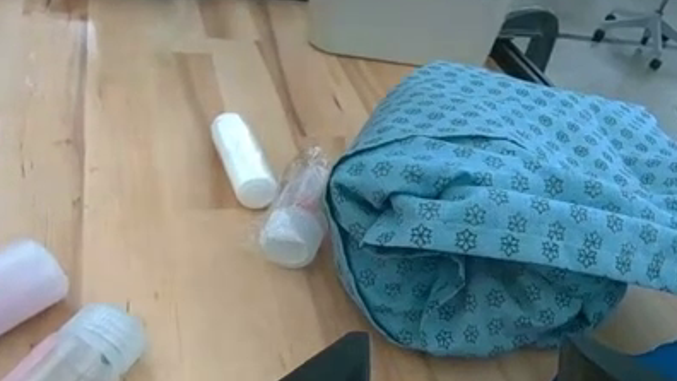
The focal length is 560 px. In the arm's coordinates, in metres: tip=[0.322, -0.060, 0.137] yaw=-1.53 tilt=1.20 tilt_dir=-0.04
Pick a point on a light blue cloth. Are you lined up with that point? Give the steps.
Light blue cloth: at (546, 219)
Where the gripper would land if lowered vertically: below the picture
Offset right in the picture ≈ 0.054 m
Offset up in the picture ≈ 0.120 m
Picture right, in the arm's axes = (cos(yaw), sin(yaw)) = (cos(-1.53), sin(-1.53)) = (0.041, -0.999)
Picture up, in the arm's axes = (-sin(yaw), cos(yaw)) = (0.999, 0.041)
Move = offset right * picture right + offset up * picture up = 0.054 * (0.041, -0.999) + 0.120 * (0.999, 0.041) = (0.122, -0.049) m
Target = tip + move = (0.322, -0.060) + (0.122, -0.049) = (0.444, -0.109) m
Distance to move = sqrt(0.122^2 + (-0.049)^2) = 0.131 m
Lined up (within 0.02 m)? 0.131 >= 0.02, so no
